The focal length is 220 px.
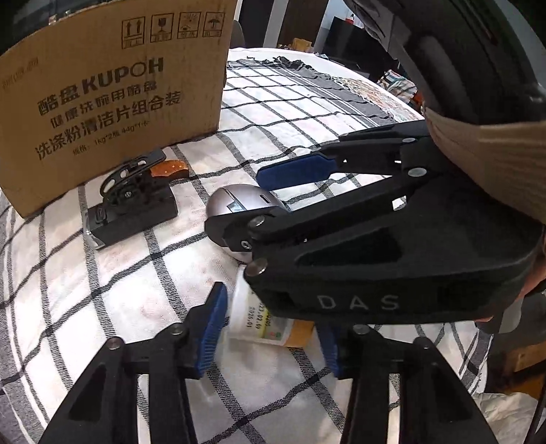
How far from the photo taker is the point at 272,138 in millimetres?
232

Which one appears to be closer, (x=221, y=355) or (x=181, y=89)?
(x=221, y=355)

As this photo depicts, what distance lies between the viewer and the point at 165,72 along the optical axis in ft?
0.427

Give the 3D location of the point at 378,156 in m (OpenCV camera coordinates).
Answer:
(0.057, -0.035, 0.106)

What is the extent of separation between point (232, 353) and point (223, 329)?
0.015m

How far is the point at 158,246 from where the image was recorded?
135 mm

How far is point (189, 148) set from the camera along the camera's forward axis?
0.197 meters

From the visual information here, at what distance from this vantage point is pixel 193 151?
0.195 m

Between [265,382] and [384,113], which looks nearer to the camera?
[265,382]

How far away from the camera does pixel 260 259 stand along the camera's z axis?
0.063 meters

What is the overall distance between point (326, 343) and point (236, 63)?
558 mm

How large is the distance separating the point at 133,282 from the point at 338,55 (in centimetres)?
377.6

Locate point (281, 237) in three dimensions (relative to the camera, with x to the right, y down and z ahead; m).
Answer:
(0.003, 0.005, 0.074)

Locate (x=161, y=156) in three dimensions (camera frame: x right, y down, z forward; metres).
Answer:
(-0.067, -0.040, 0.119)

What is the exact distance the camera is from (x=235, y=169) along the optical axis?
19.2 cm

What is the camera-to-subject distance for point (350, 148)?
4.57 inches

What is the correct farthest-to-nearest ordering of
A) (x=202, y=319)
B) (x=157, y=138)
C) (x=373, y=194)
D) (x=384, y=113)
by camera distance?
(x=384, y=113), (x=157, y=138), (x=202, y=319), (x=373, y=194)

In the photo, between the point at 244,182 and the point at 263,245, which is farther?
the point at 244,182

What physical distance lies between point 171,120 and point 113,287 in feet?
0.484

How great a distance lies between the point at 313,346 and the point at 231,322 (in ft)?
0.198

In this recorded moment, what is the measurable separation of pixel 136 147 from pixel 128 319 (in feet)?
0.478

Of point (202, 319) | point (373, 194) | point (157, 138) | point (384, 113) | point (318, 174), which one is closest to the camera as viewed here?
point (373, 194)

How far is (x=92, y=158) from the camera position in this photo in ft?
0.447
